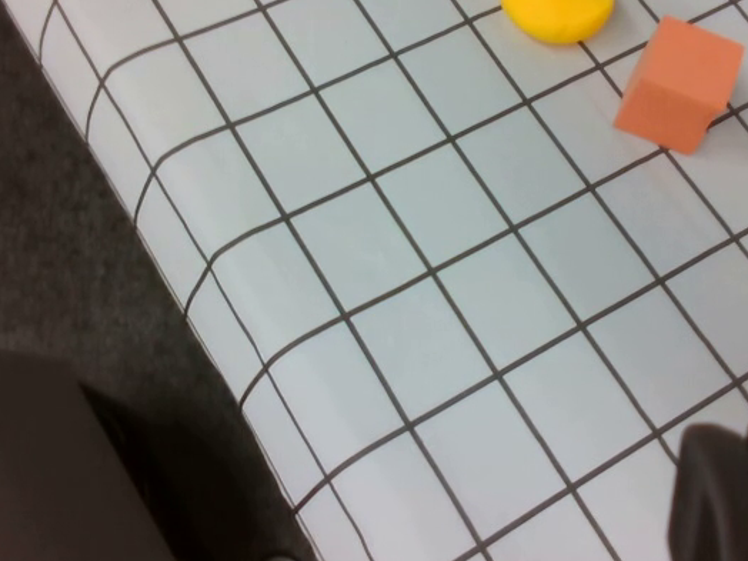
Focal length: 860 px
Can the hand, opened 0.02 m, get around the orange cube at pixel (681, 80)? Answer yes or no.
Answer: no
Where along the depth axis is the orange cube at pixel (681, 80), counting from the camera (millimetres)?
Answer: It's 352 mm away.
